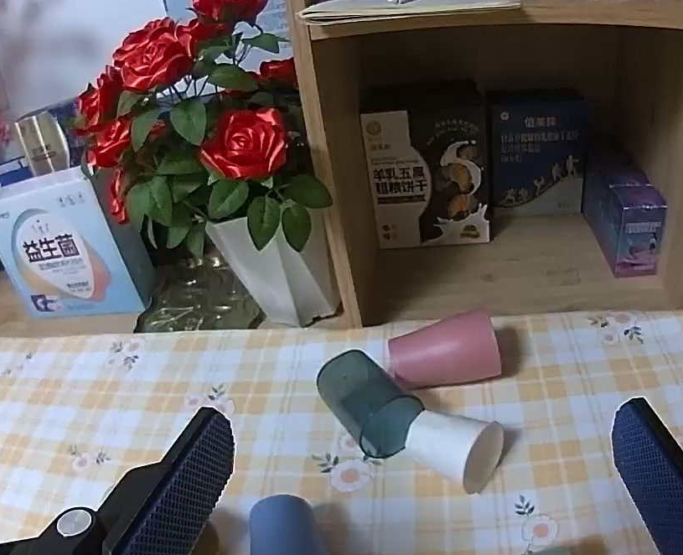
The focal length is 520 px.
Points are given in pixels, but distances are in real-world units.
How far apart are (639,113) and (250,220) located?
555 millimetres

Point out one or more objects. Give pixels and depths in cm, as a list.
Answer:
- white cup (458, 449): 38.5 cm

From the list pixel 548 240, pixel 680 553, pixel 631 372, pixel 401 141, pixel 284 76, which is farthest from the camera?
pixel 548 240

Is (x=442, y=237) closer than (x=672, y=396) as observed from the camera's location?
No

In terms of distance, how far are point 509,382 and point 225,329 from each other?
39.3cm

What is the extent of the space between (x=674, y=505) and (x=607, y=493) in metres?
0.374

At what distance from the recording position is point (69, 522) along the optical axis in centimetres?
7.3

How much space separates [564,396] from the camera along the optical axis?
474 millimetres

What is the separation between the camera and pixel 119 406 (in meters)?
0.576

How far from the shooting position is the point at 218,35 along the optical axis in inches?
18.36

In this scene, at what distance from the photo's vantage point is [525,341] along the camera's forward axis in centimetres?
55.0

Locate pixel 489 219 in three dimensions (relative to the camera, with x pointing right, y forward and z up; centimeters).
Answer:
(22.2, 75.4, 8.8)

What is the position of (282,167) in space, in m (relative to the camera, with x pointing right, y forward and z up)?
(-0.060, 0.507, 0.109)

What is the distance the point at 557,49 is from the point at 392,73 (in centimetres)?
26.6

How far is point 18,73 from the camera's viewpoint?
0.876m

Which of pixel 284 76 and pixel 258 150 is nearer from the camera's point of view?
pixel 258 150

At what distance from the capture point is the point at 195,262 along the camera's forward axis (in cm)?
87.3

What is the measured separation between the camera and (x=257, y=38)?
482 mm
